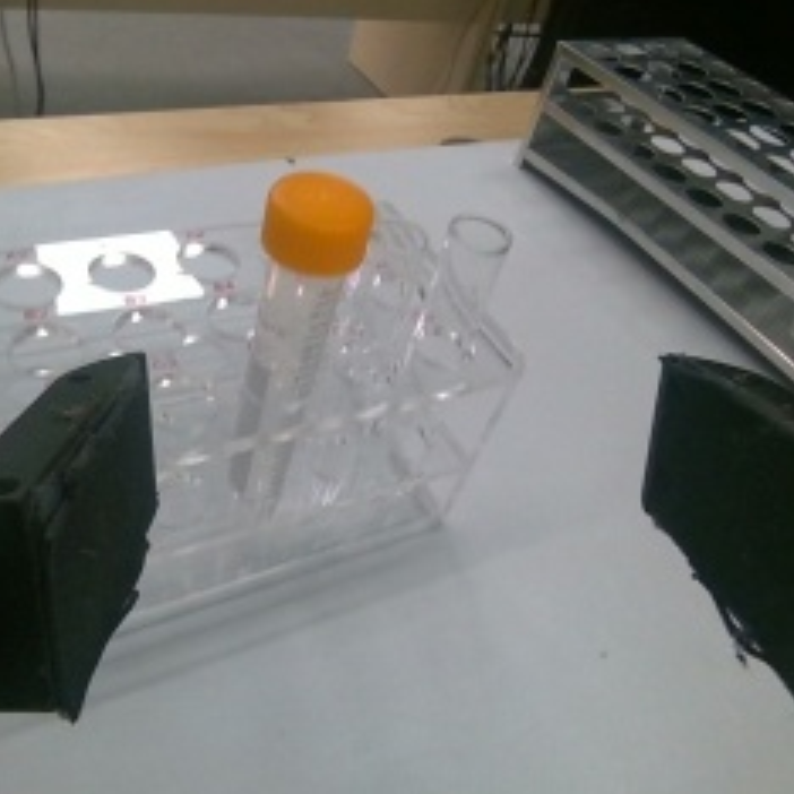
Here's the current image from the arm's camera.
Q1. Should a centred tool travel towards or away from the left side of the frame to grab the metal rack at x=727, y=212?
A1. away from

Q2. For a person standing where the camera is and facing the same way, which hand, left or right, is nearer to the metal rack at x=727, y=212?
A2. right

